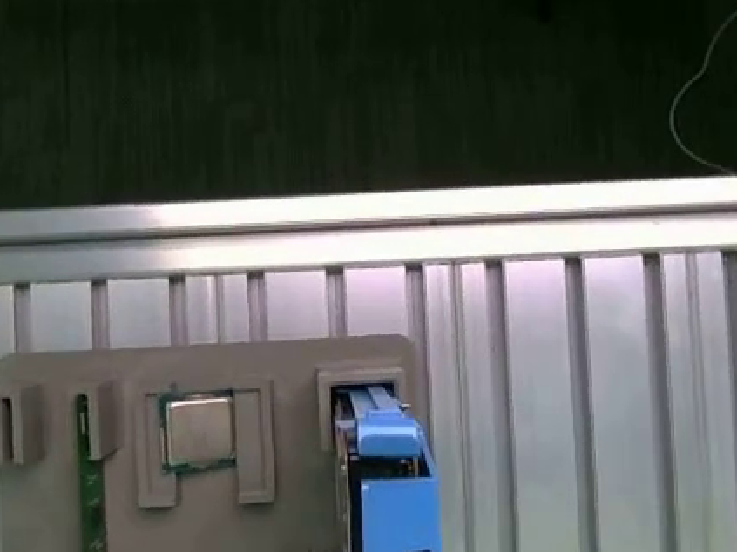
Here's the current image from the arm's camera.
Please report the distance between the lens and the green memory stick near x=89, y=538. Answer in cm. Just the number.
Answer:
30.6
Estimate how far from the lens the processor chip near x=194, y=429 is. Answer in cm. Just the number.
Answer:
31.9
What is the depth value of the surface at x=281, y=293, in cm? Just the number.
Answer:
34.1
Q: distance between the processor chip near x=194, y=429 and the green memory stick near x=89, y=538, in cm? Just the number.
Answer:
6.8
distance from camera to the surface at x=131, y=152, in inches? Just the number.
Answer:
45.2
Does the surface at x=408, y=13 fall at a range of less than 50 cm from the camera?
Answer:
no
